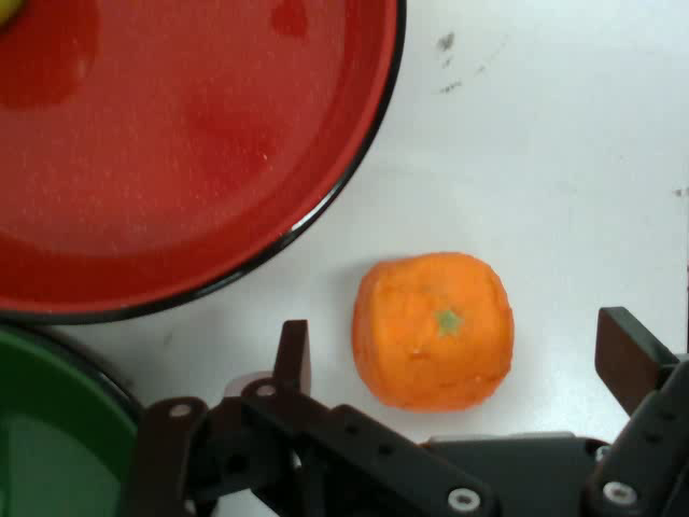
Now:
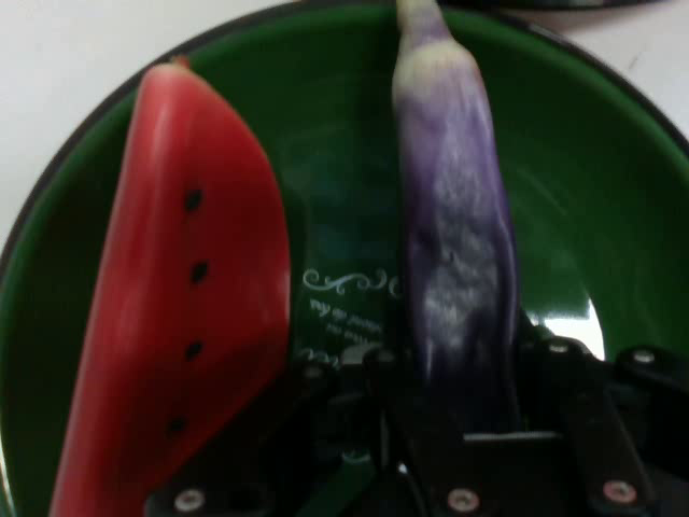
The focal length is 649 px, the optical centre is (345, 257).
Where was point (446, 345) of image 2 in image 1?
out of view
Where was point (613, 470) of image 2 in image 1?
on the gripper
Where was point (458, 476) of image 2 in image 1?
on the gripper
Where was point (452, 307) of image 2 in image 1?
out of view
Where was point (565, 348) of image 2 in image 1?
out of view
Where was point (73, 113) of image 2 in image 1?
out of view
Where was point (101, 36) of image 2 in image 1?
out of view
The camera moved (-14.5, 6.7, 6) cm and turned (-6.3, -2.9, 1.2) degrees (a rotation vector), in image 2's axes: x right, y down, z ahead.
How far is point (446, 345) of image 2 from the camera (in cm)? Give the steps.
Match in image 1: out of view, so can't triangulate
Depth by eye ≈ 16.2 cm
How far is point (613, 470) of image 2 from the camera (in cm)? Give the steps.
Match in image 1: it moves with the camera, so can't triangulate
Depth by eye ≈ 9.9 cm
